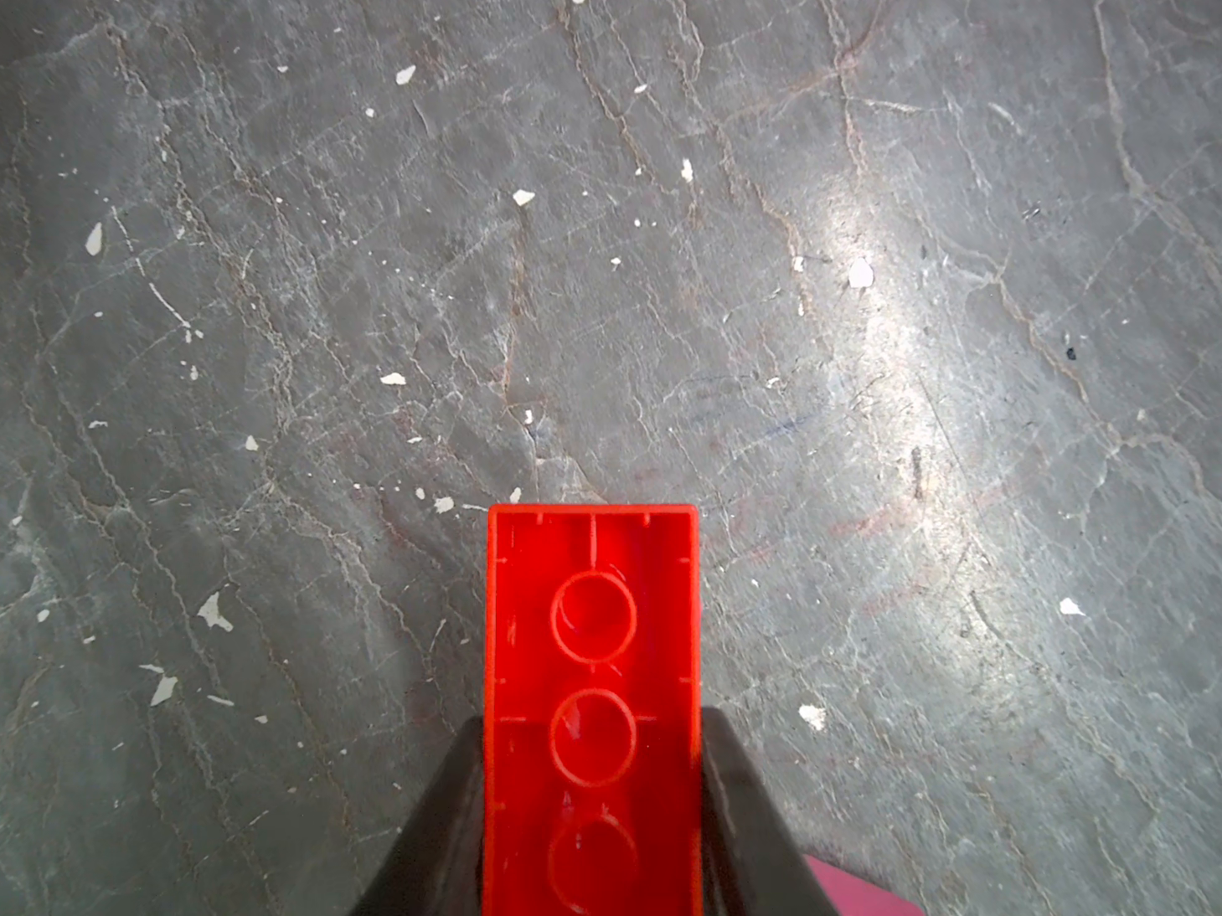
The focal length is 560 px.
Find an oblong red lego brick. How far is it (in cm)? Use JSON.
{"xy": [591, 651], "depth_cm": 8.1}
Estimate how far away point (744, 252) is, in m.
0.16
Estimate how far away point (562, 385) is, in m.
0.16
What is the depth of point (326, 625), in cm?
15.8
